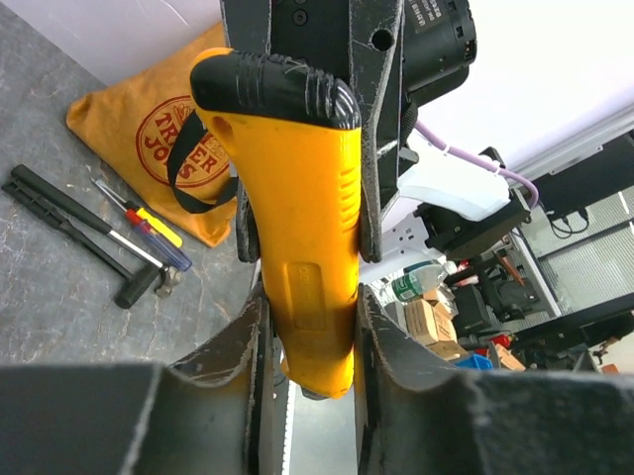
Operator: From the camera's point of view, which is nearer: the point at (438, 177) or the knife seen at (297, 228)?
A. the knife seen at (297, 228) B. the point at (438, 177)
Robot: A. the knife seen at (297, 228)
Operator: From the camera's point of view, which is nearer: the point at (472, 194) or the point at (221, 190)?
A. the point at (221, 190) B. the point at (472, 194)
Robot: B. the point at (472, 194)
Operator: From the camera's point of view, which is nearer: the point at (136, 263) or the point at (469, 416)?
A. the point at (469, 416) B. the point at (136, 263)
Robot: A. the point at (469, 416)
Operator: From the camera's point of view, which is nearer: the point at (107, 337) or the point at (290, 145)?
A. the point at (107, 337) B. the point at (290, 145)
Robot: B. the point at (290, 145)
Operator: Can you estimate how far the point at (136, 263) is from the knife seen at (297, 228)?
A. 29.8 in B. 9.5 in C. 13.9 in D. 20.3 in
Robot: D. 20.3 in
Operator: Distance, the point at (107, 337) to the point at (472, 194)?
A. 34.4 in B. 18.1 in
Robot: B. 18.1 in
